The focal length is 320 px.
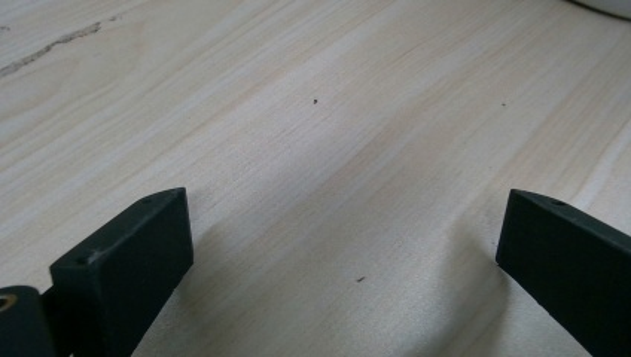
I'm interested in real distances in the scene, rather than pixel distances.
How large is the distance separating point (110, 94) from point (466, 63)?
0.144 m

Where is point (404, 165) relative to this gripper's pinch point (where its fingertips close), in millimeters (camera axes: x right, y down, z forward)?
(22, -12, 0)

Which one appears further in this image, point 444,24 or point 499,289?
point 444,24

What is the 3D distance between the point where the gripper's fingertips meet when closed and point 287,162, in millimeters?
23

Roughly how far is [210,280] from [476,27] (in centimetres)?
15.1

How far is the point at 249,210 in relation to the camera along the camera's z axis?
0.348 feet

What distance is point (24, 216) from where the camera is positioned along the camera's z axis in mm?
103

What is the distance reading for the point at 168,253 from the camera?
0.244ft

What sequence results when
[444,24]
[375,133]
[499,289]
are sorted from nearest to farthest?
1. [499,289]
2. [375,133]
3. [444,24]

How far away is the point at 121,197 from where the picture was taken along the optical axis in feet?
0.350

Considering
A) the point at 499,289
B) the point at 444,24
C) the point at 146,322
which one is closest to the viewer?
the point at 146,322

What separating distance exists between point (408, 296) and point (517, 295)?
33mm

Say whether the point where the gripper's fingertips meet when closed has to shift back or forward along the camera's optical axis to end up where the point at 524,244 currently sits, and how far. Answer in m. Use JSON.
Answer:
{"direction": "back", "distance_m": 0.034}

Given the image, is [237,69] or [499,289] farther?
[237,69]

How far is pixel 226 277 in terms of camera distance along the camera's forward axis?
0.318 feet

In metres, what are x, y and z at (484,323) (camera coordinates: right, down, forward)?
(0.049, 0.042, 0.093)

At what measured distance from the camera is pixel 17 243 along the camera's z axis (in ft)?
0.327

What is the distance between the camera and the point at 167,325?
9.1 centimetres

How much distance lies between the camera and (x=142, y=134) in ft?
0.385

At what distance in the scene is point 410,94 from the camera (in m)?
0.127

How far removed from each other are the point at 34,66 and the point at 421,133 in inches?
6.14

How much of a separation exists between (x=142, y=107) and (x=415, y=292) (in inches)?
4.60

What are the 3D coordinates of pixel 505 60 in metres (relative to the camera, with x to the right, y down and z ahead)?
(0.080, -0.050, 0.136)

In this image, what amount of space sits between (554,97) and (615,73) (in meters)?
0.032

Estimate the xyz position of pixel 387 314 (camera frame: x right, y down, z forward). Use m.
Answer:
(0.021, 0.039, 0.093)

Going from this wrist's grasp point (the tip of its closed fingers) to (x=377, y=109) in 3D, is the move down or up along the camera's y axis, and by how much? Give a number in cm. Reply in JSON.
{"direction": "up", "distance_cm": 3.4}

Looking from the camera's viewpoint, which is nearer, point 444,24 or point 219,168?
point 219,168
